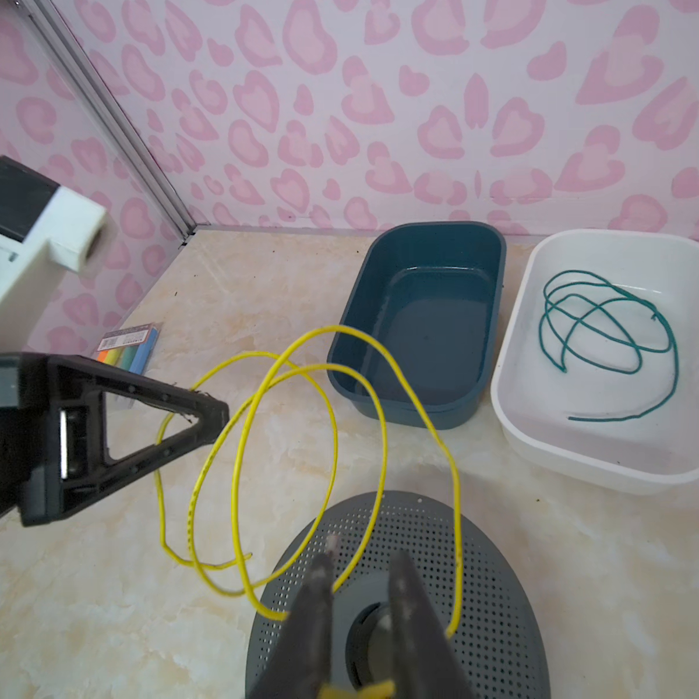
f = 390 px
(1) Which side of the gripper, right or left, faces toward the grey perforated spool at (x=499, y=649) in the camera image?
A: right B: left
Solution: A
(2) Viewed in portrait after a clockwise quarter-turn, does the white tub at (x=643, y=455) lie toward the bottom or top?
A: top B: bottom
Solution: B
